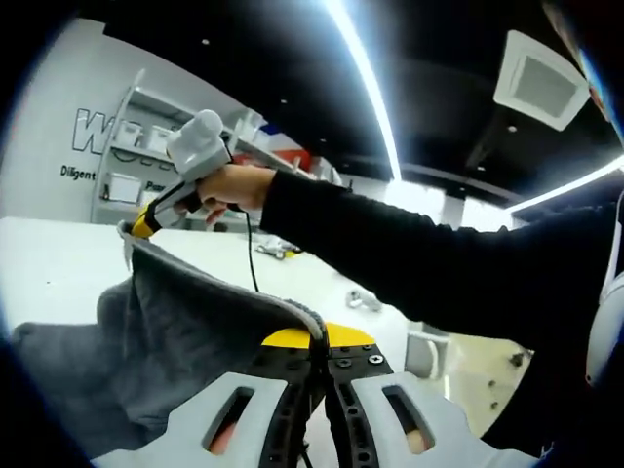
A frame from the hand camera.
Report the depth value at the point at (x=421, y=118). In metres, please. 2.555 metres
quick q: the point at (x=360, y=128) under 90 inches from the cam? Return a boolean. false
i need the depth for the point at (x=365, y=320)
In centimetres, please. 52.0 centimetres
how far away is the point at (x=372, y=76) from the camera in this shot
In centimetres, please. 165.9 centimetres
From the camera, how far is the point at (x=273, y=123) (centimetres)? 372.3 centimetres
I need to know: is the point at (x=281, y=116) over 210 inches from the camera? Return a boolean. false
